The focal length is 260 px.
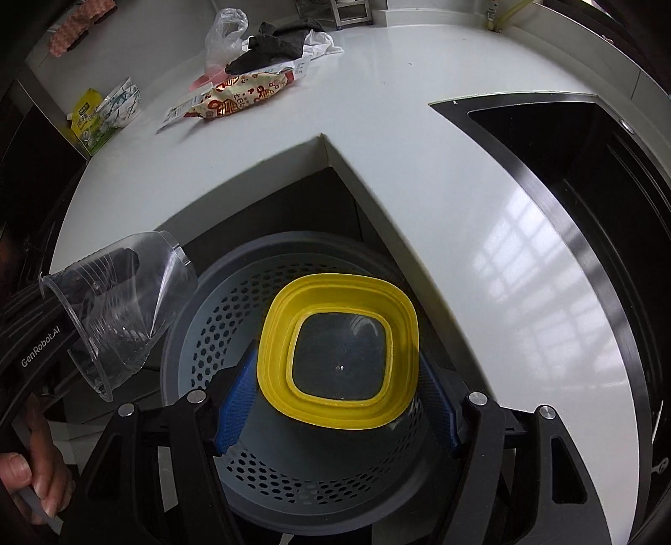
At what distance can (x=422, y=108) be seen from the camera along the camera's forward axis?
0.166 m

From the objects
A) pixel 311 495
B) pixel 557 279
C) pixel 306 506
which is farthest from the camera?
pixel 311 495

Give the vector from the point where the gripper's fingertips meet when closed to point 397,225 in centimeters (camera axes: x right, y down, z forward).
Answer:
(3.0, -6.8, 0.1)

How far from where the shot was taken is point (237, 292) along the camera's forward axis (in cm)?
26.1

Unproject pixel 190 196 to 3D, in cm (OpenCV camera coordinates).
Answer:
(-11.7, -7.1, 17.3)

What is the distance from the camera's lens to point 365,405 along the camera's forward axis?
0.105 meters

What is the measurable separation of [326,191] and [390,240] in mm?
109

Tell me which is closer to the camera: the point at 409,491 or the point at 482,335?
the point at 482,335

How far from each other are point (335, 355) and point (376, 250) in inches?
4.16

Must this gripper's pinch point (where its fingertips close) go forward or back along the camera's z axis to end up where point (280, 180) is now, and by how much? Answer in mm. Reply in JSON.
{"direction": "forward", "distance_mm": 64}

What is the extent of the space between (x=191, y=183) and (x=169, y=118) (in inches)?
7.95

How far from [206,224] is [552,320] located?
9.98 inches

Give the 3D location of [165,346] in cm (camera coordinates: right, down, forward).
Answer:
(-17.1, 6.0, 21.2)

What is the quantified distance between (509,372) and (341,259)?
0.159m

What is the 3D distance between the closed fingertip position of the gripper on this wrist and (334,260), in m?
0.112

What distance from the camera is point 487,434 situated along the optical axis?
0.179ft

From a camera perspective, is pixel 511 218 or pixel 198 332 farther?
pixel 198 332

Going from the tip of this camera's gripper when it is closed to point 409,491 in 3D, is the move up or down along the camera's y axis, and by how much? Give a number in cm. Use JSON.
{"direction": "down", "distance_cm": 10.7}

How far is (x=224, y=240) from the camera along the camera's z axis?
8.89 inches

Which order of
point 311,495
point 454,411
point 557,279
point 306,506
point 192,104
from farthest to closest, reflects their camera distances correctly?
point 192,104 > point 311,495 > point 306,506 > point 557,279 > point 454,411

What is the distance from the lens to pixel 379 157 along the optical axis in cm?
15.1

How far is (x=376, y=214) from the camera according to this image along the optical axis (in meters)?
0.150

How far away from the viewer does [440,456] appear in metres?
0.137

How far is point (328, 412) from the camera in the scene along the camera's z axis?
105mm

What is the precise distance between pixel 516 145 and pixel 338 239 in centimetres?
23.9

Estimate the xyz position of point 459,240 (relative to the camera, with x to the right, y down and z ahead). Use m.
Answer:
(0.063, -0.024, 0.121)
